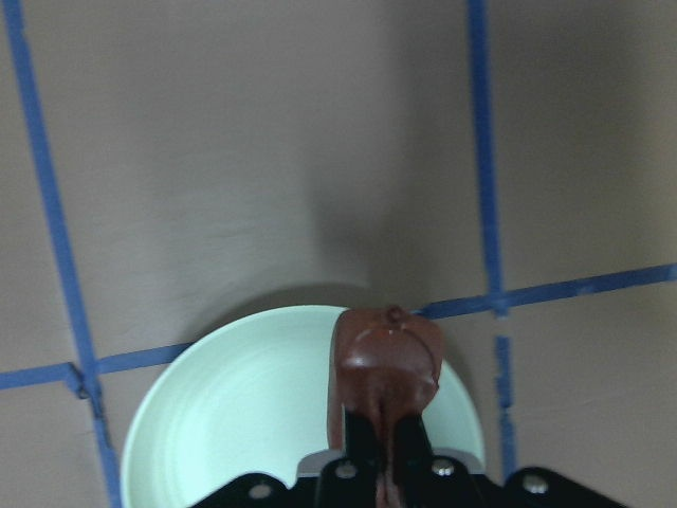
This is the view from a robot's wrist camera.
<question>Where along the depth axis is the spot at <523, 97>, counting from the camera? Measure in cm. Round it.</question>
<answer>Roughly 27 cm.</answer>
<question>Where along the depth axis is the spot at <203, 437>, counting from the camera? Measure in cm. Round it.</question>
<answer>Estimated at 29 cm.</answer>
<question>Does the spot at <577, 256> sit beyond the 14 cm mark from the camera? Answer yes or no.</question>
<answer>yes</answer>
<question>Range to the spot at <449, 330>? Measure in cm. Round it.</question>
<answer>Depth: 29 cm.</answer>
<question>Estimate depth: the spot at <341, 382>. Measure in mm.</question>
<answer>Somewhere near 150 mm.</answer>
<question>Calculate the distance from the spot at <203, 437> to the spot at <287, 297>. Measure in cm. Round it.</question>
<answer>Estimated: 10 cm.</answer>
